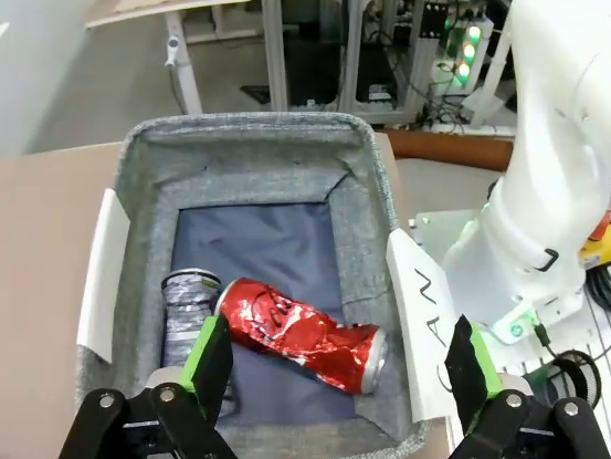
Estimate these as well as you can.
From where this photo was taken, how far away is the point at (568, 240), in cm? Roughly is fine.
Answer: Approximately 32cm.
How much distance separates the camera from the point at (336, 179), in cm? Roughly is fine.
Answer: Approximately 40cm.
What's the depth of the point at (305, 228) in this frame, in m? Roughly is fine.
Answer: Approximately 0.39m.
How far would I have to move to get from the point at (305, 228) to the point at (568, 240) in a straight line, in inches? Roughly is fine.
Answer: Approximately 10in.
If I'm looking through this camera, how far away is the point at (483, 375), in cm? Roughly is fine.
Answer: Approximately 10cm.
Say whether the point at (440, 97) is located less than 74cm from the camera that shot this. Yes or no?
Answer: No.
